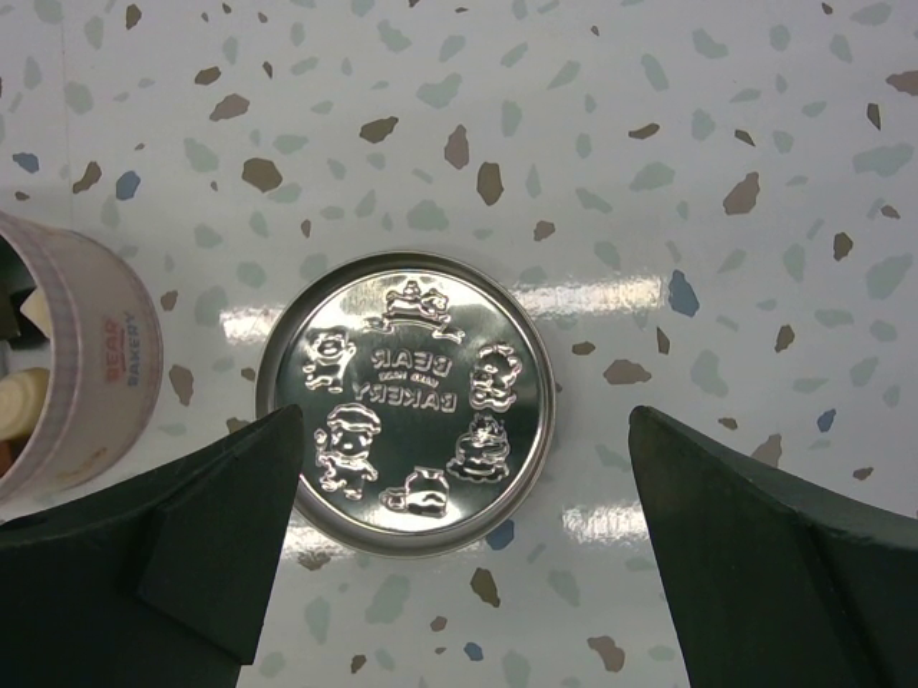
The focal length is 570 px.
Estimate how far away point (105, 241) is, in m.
0.28
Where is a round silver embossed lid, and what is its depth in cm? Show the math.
Pixel: (412, 364)
Edge pixels: (351, 264), (469, 541)
Apparent size = sqrt((469 - 351)^2 + (541 - 264)^2) = 301 px
True size: about 13.9 cm
Depth = focal length * true size / apparent size = 570 * 13.9 / 301 = 26.3 cm
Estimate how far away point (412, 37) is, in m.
0.27
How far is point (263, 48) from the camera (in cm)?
27.8
